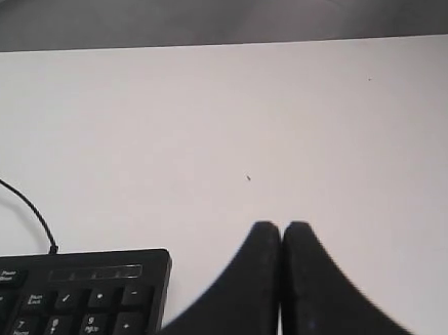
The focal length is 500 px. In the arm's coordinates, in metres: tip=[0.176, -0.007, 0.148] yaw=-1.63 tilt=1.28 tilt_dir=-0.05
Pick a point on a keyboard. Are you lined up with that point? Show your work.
Keyboard: pixel (35, 322)
Going straight down, the gripper lands: below the picture
Gap right in the picture ≈ -0.141 m
Gap up in the picture ≈ 0.095 m
Picture right, in the arm's axes = (cos(yaw), sin(yaw)) = (cos(-1.63), sin(-1.63)) = (-0.059, -0.998)
Picture up, in the arm's axes = (-sin(yaw), cos(yaw)) = (0.998, -0.059)
Move = gap right * picture right + gap up * picture up = -0.141 * (-0.059, -0.998) + 0.095 * (0.998, -0.059) = (0.103, 0.135) m
Target = tip + move = (0.176, -0.007) + (0.103, 0.135) = (0.279, 0.128) m
Distance to move = sqrt(0.103^2 + 0.135^2) = 0.170 m
Lined up (within 0.02 m)? 0.170 >= 0.02, so no
